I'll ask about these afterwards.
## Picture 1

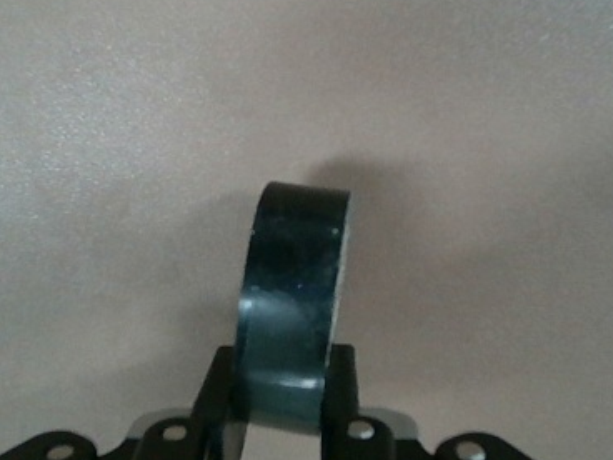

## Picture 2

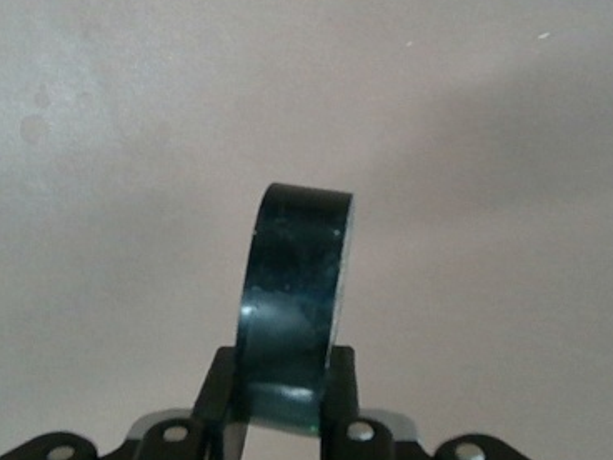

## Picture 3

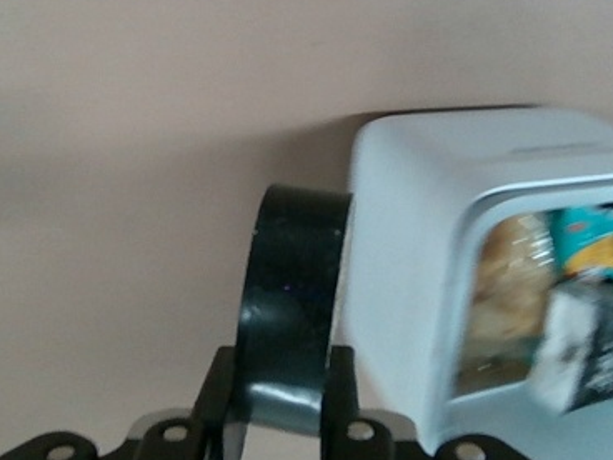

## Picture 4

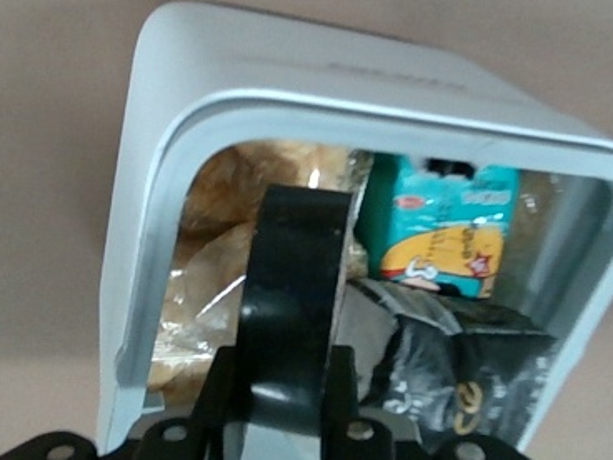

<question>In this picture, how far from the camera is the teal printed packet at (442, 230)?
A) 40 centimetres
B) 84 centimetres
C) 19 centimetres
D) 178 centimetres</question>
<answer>C</answer>
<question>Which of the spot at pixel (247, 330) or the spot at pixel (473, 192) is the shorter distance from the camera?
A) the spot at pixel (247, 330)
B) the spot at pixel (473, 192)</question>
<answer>A</answer>
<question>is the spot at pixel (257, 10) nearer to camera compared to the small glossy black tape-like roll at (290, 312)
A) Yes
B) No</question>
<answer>B</answer>
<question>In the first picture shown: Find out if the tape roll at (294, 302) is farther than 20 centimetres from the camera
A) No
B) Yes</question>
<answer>A</answer>
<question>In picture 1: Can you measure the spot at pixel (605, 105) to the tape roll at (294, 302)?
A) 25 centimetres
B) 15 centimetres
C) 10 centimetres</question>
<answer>C</answer>
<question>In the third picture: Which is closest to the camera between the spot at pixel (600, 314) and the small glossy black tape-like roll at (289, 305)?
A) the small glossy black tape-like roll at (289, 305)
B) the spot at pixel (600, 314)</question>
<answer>A</answer>
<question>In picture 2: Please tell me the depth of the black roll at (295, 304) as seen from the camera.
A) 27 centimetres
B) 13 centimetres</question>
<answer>B</answer>
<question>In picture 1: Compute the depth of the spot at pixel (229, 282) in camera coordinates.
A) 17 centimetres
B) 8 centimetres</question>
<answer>A</answer>
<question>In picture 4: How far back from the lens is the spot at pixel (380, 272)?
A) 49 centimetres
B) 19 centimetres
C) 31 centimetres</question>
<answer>B</answer>
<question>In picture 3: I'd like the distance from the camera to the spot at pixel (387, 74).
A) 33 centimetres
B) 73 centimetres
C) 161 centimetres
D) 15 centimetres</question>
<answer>A</answer>
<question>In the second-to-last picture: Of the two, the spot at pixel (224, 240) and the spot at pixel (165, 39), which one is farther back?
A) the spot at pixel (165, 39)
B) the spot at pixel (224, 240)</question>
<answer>B</answer>
